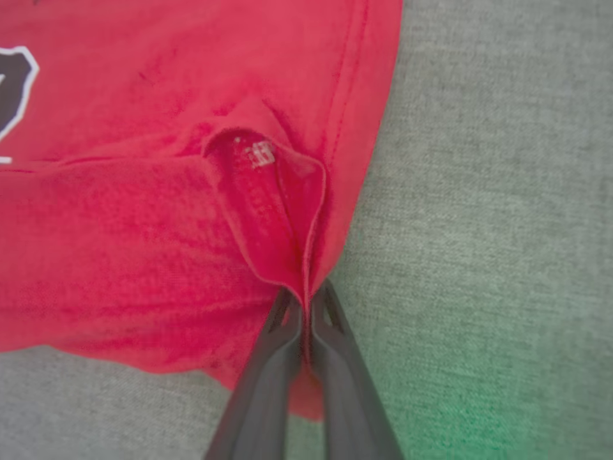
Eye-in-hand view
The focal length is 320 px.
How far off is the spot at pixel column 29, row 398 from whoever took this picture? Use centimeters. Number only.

11.0

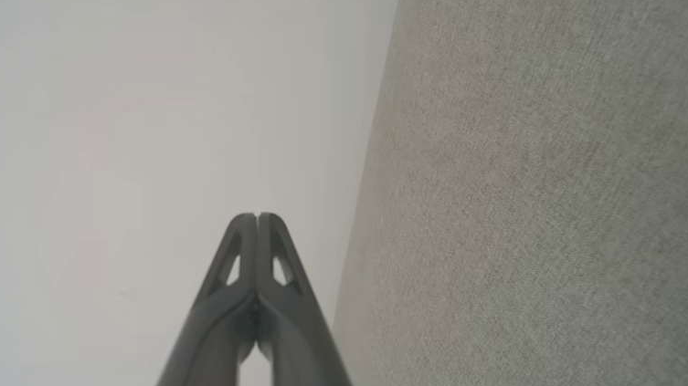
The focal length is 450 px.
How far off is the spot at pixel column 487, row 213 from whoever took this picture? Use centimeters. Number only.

23.4

